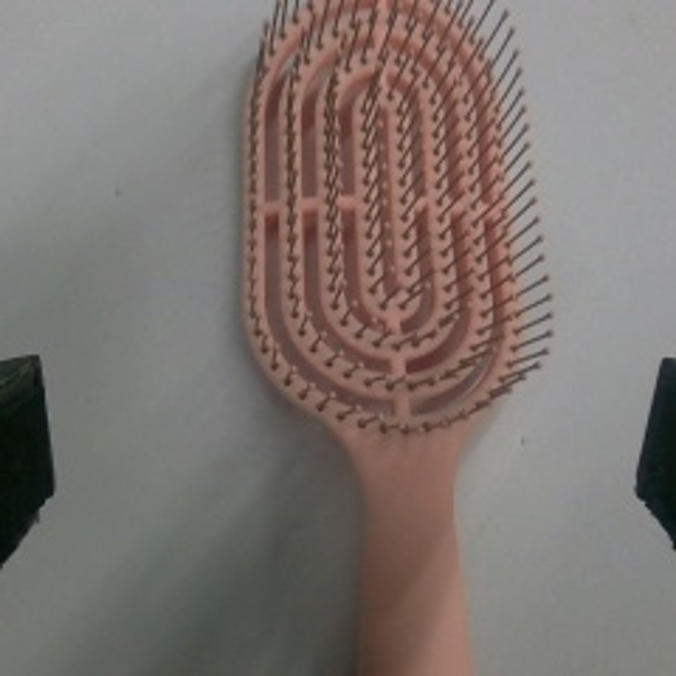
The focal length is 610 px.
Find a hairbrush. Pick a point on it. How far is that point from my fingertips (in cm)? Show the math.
Where the fingertips would meet: pixel (342, 378), depth ≈ 11.4 cm
Hairbrush: pixel (392, 283), depth ≈ 15.4 cm
Forward = object depth - fingertip depth = 15.4 - 11.4 = 4.0 cm
Right of the fingertips ≈ 1.6 cm
Down from the fingertips ≈ -2.1 cm
Straight-line distance = sqrt(forward^2 + right^2 + down^2) = sqrt(4.0^2 + 1.6^2 + (-2.1)^2) = 4.8 cm
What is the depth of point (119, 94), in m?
0.18
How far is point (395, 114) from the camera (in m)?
0.16
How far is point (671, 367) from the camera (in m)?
0.08
